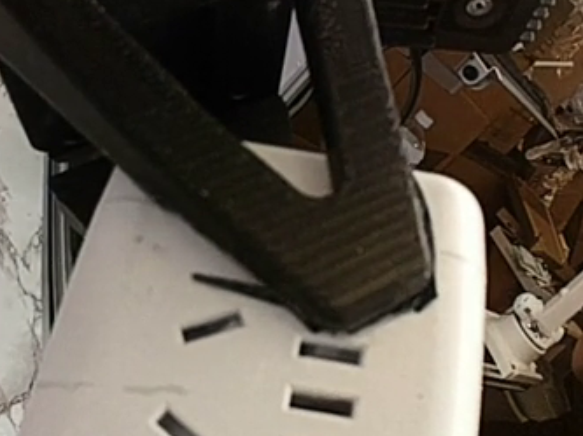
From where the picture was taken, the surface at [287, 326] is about 7.2 centimetres away.
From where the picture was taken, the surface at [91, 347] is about 7.0 centimetres away.
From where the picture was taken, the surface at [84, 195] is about 14.5 centimetres away.
